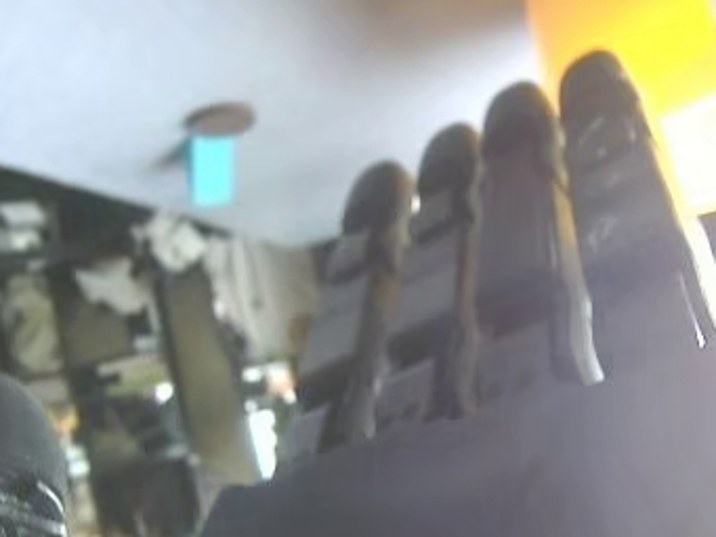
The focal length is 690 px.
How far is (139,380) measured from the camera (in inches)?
103.48

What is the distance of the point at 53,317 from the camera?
276.0 cm

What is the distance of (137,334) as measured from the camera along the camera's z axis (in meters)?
2.669

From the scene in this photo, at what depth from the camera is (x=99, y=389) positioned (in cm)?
265.4

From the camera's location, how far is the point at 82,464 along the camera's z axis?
2612 mm
